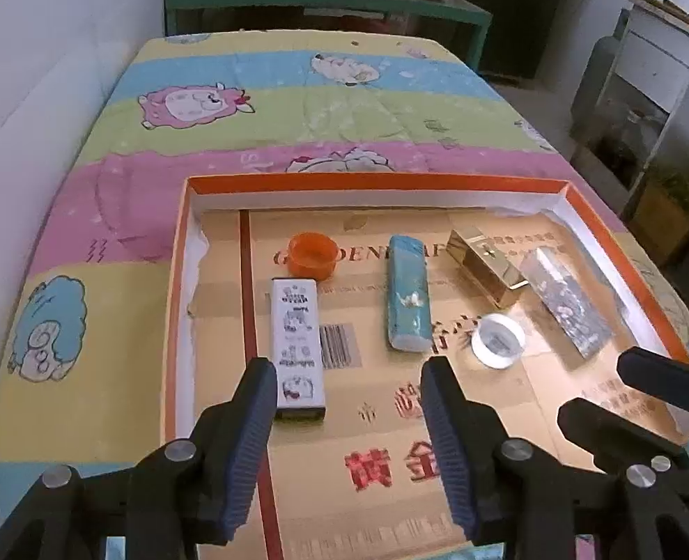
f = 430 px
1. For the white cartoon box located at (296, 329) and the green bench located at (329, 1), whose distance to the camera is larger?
green bench
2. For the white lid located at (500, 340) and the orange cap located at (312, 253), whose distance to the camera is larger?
orange cap
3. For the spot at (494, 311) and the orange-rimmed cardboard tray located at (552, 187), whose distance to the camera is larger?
orange-rimmed cardboard tray located at (552, 187)
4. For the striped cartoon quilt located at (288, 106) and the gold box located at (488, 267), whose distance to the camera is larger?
striped cartoon quilt
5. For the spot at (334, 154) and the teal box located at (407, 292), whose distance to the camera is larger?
spot at (334, 154)
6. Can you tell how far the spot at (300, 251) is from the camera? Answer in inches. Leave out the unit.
10.1
